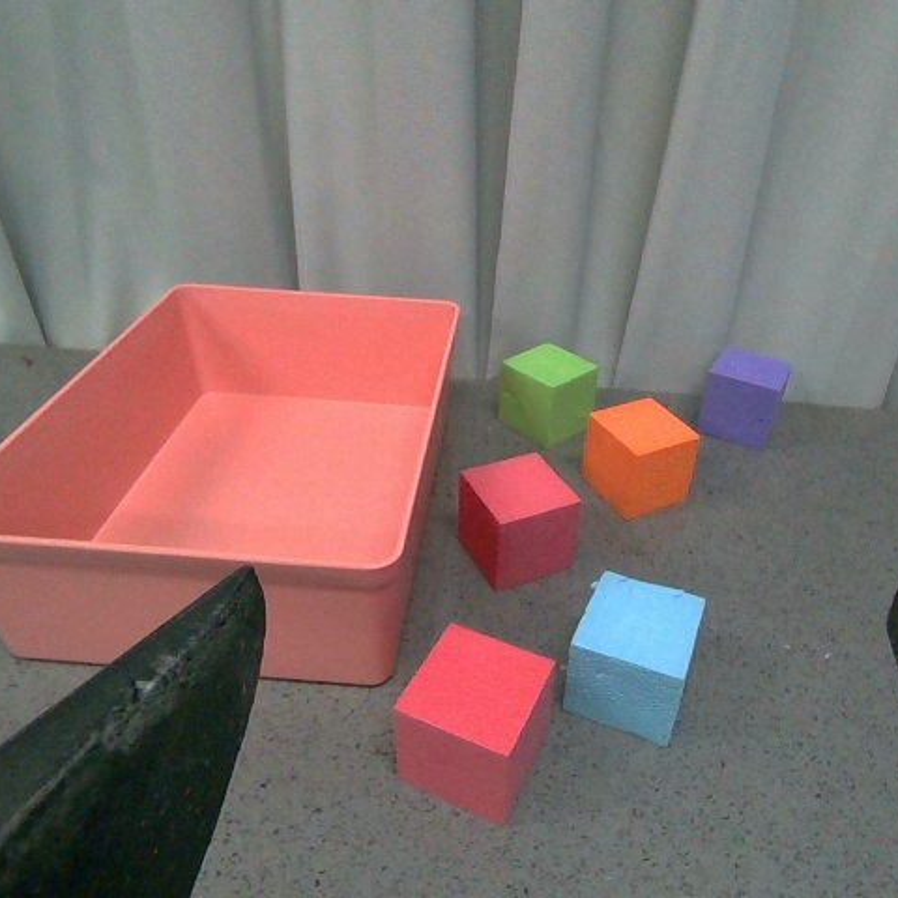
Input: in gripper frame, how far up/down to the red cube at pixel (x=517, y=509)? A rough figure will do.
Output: down 20 centimetres
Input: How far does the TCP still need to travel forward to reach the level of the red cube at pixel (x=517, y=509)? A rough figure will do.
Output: about 31 centimetres
